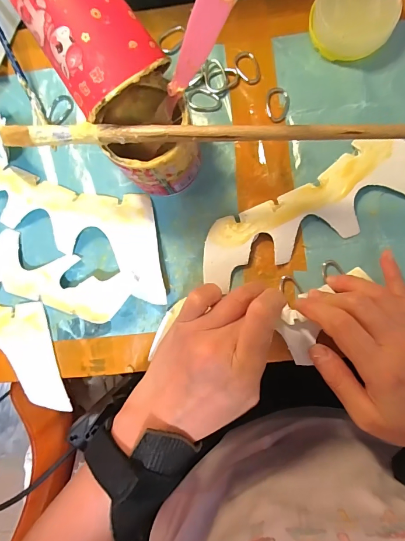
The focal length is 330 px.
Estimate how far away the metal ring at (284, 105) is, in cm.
28.5
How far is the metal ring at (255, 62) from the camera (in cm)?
28.5
